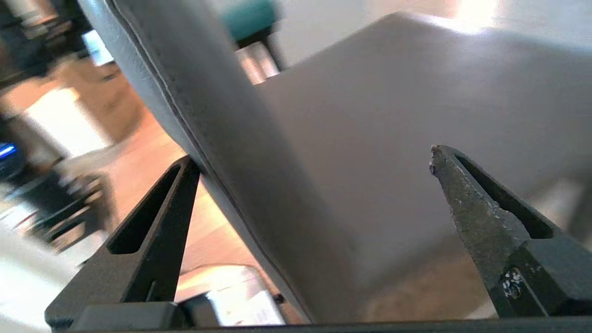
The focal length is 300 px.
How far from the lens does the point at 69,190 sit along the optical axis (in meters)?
0.546

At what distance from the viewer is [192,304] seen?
586 mm

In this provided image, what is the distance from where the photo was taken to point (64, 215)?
0.538m

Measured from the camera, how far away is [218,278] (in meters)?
0.611

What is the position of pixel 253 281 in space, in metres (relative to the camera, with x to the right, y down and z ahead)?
(-0.091, 0.229, 0.595)

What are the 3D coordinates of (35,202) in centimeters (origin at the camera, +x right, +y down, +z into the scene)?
(-45.8, 6.1, 50.8)

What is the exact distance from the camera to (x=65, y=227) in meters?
0.525

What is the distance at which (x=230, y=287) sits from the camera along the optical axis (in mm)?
591

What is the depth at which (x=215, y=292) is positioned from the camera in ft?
1.942

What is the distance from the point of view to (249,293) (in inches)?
22.53

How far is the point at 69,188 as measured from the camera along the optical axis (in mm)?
547
